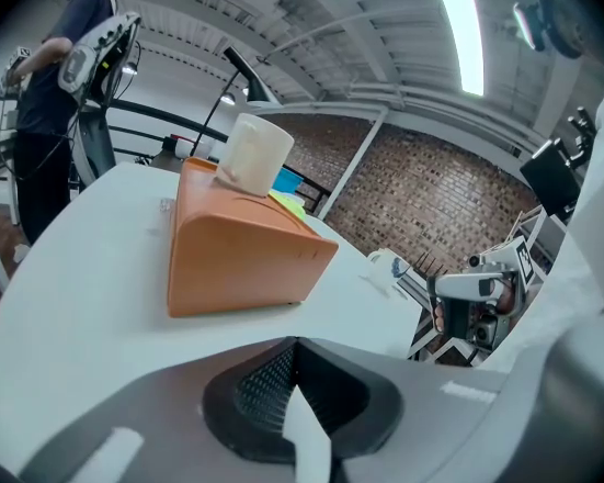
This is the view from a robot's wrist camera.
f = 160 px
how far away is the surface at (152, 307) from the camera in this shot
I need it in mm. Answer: 90
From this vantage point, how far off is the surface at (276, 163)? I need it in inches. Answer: 8.6
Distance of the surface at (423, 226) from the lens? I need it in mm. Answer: 1787
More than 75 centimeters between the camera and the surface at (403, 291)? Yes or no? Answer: no
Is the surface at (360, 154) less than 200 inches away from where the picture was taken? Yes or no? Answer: yes
